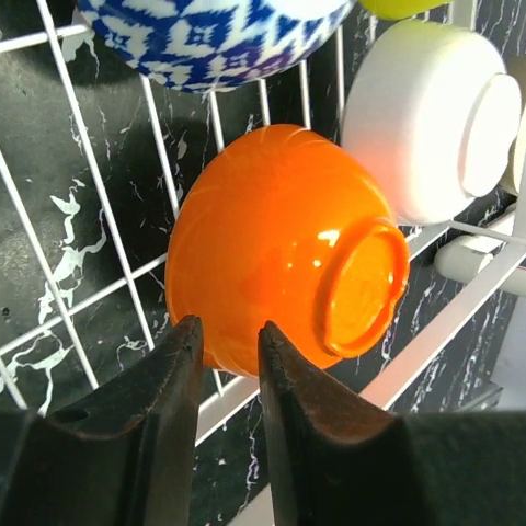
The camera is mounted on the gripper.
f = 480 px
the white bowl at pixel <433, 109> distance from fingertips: 13.8 cm.
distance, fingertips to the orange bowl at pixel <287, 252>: 3.3 cm.
